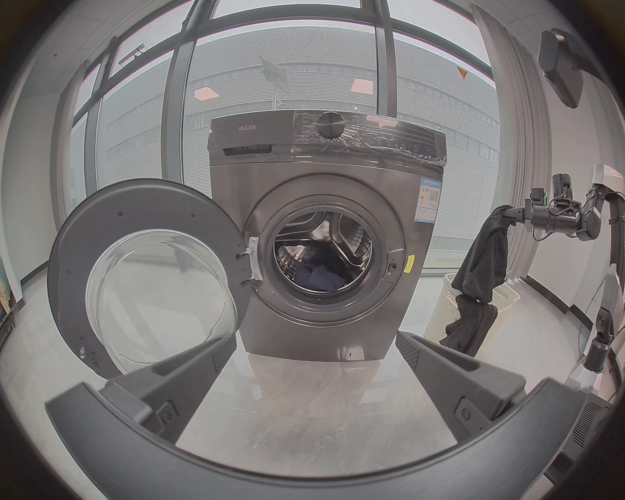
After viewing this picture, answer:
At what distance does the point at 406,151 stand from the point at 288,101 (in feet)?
3.209

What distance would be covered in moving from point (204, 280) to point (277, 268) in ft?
0.781

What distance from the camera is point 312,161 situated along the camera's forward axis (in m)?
0.342

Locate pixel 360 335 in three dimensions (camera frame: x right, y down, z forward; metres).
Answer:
(0.172, 0.307, 0.542)

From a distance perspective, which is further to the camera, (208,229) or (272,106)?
(272,106)

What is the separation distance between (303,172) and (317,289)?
1.228 ft

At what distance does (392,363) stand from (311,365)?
351 mm

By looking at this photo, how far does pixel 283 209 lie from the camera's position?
397mm

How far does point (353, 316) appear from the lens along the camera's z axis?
51.0 cm

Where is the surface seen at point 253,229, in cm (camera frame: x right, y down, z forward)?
(-15.2, -5.1, 42.1)

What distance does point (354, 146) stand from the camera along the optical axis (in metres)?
0.318

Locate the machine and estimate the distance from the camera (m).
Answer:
(325, 248), 0.718 m

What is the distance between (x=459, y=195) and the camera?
104.9 centimetres

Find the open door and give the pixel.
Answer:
(144, 273)

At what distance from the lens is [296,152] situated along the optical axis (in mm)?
333

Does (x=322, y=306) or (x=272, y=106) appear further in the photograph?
(x=272, y=106)

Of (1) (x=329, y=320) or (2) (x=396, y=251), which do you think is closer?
(2) (x=396, y=251)

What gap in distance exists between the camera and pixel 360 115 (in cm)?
30.2

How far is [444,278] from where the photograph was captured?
0.603 m
